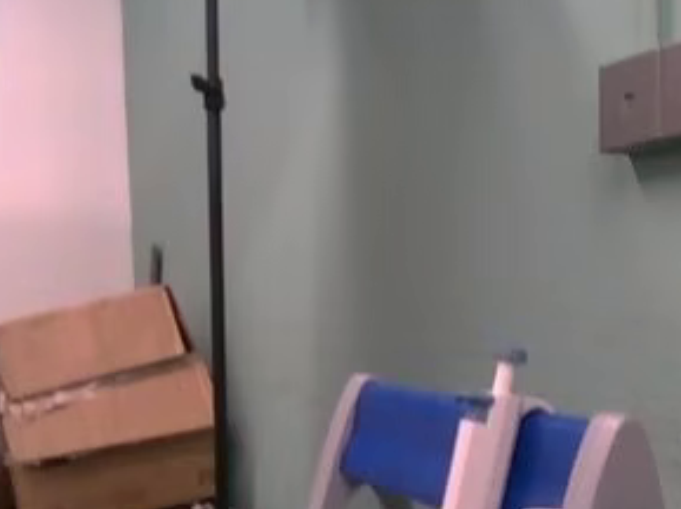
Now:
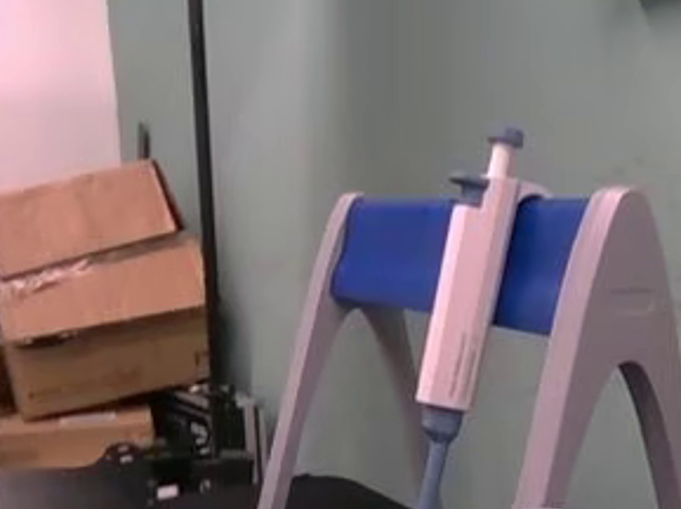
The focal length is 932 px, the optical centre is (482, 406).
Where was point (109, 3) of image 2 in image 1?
[129, 130]
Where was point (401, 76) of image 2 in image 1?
[409, 223]
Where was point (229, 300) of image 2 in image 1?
[236, 424]
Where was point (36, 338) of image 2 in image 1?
[44, 459]
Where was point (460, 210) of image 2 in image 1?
[467, 426]
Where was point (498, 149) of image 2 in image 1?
[502, 366]
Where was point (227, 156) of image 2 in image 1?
[237, 283]
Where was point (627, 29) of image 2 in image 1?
[621, 200]
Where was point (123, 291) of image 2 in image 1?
[131, 412]
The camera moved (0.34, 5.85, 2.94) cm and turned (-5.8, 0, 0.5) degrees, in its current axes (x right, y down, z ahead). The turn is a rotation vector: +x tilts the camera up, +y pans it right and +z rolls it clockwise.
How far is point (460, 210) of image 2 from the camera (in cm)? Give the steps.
In image 1: (467, 426)
Lens distortion: small
Without the rotation = (467, 426) rotated by (5.8, 0, -0.5) degrees = (467, 332)
Shift in y = 332 − 210 = 122 px
Pixels from centre = 332 − 406 = -74 px
Depth = (focal length × move down − pixels from centre × move ahead) / shift = (932 × 5.85 − (-74) × 2.94) / 122 = (5452.2 − (-217.56)) / 122 = 5669.76 / 122 = 46.5 cm
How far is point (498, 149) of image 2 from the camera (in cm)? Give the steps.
In image 1: (502, 366)
Lens distortion: small
Without the rotation = (502, 366) rotated by (5.8, 0, -0.5) degrees = (501, 271)
Shift in y = 271 − 149 = 122 px
Pixels from centre = 271 − 406 = -135 px
Depth = (focal length × move down − pixels from centre × move ahead) / shift = (932 × 5.85 − (-135) × 2.94) / 122 = (5452.2 − (-396.9)) / 122 = 5849.1 / 122 = 47.9 cm
